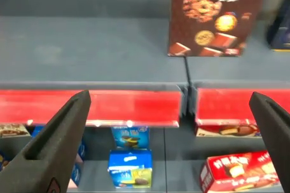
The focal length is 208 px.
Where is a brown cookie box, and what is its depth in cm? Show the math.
Pixel: (212, 21)
Edge pixels: (169, 23), (254, 23)
Span in pixels = 254 - 169 = 85 px
Physical span ≈ 9.1 cm
Distance from the camera = focal length * physical span / span in pixels = 208 * 9.1 / 85 = 22.3 cm
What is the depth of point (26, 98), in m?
0.225
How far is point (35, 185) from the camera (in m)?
0.065
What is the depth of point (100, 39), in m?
0.279
